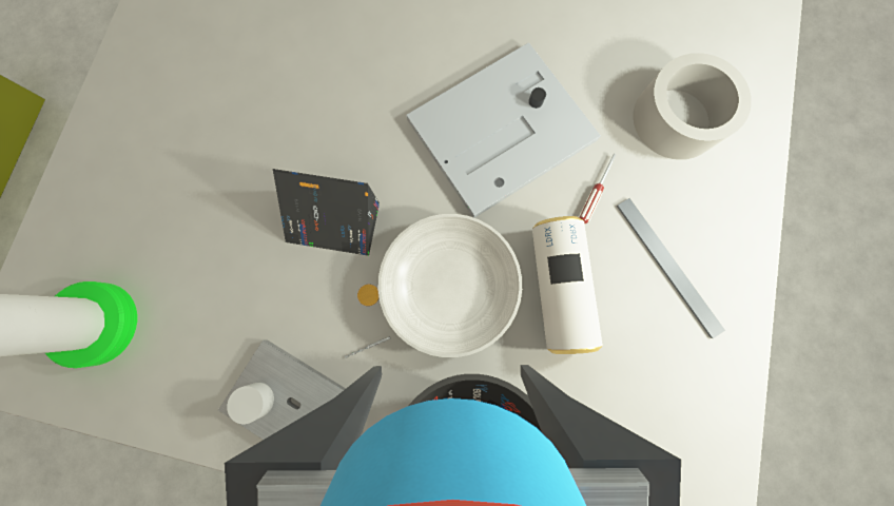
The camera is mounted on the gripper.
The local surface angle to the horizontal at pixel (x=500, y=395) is 61 deg.
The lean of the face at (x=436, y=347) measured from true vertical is 38 deg.
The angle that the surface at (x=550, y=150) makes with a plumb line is 90 deg.
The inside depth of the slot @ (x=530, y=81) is 0.4 cm.
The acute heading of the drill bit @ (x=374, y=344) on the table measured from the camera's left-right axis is 23 deg.
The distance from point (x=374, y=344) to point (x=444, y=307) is 8.4 cm.
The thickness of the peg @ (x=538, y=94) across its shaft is 1.7 cm.
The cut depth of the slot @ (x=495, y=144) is 0.4 cm.
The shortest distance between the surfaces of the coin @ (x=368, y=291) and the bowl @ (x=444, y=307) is 2.1 cm.
